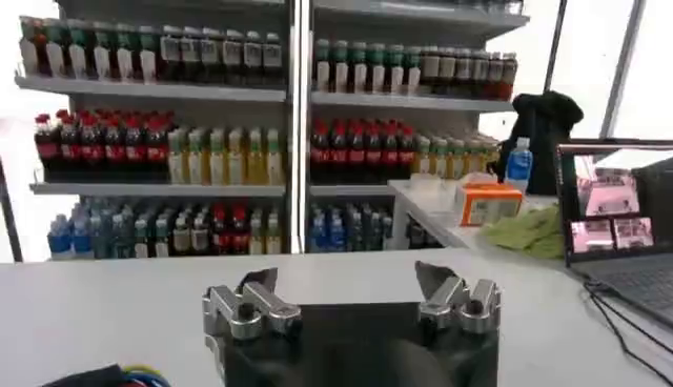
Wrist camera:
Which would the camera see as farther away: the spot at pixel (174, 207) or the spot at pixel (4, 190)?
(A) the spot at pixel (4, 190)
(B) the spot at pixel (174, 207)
B
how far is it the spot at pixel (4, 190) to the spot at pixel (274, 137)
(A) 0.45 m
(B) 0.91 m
B
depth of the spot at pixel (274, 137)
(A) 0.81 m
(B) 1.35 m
B
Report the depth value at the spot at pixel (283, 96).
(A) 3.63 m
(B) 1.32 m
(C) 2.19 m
B
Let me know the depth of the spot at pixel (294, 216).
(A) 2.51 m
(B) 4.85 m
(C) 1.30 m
C
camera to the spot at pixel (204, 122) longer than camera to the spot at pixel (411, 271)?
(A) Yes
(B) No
A
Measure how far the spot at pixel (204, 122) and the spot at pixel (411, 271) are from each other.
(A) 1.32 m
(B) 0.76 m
A
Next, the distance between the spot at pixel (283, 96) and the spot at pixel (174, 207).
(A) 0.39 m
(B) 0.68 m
B
